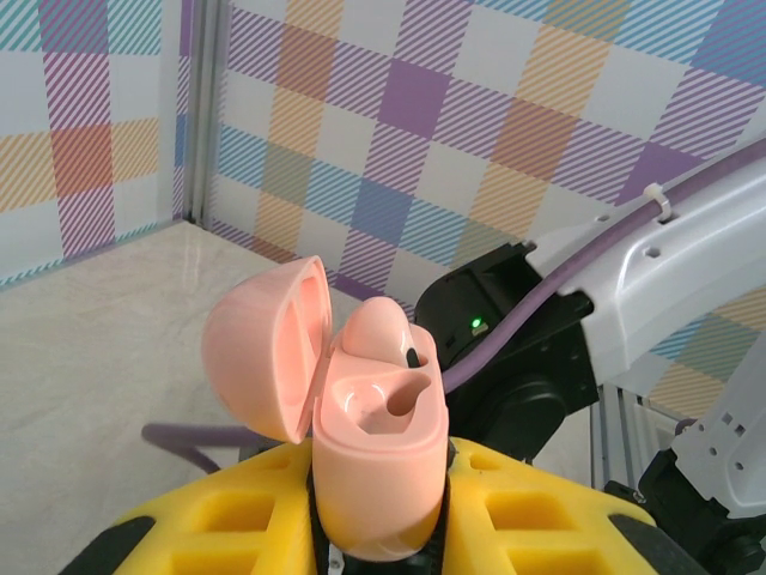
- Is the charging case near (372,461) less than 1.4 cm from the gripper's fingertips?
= no
